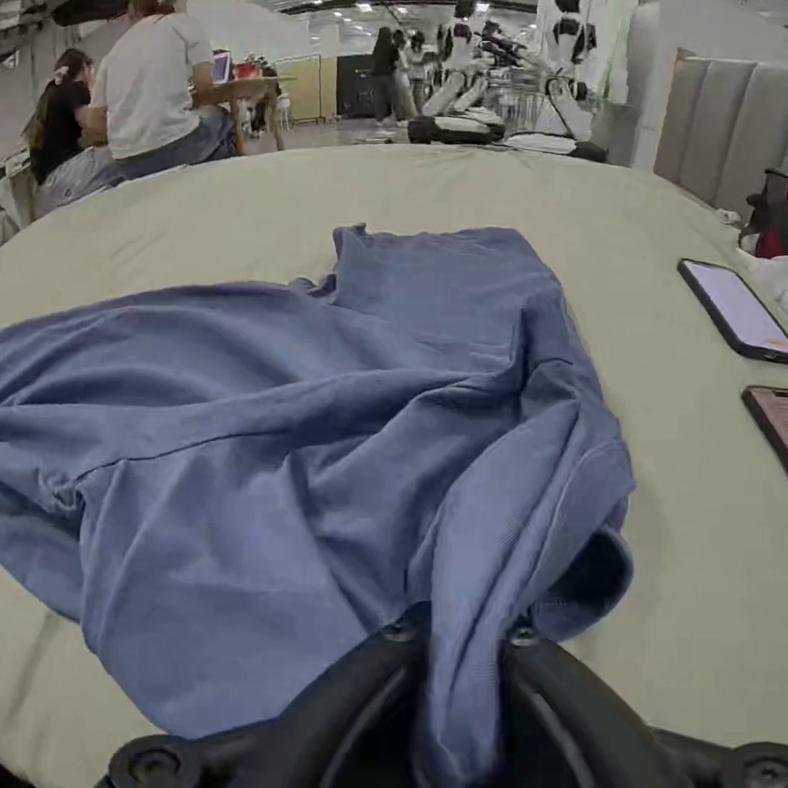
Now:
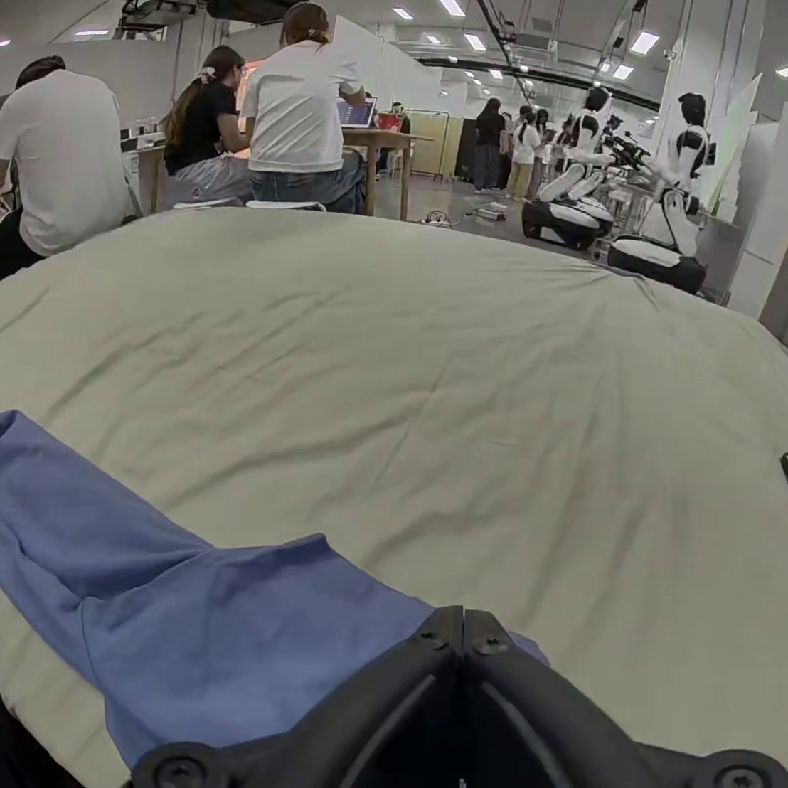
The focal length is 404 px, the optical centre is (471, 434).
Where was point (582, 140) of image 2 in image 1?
[457, 49]
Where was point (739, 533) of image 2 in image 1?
[630, 327]
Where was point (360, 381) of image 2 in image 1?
[196, 276]
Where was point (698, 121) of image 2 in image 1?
[573, 8]
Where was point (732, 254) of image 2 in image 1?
[630, 133]
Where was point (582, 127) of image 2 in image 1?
[455, 36]
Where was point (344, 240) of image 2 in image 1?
[209, 180]
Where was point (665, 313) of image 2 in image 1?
[541, 170]
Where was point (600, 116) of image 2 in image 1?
[473, 23]
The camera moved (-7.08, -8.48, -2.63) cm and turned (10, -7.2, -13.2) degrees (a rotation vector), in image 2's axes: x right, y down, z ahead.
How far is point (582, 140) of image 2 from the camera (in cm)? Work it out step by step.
In image 1: (457, 49)
Lens distortion: too large to triangulate
Depth by eye: about 273.4 cm
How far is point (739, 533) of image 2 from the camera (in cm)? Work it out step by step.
In image 1: (630, 327)
Lens distortion: too large to triangulate
Depth by eye: about 29.6 cm
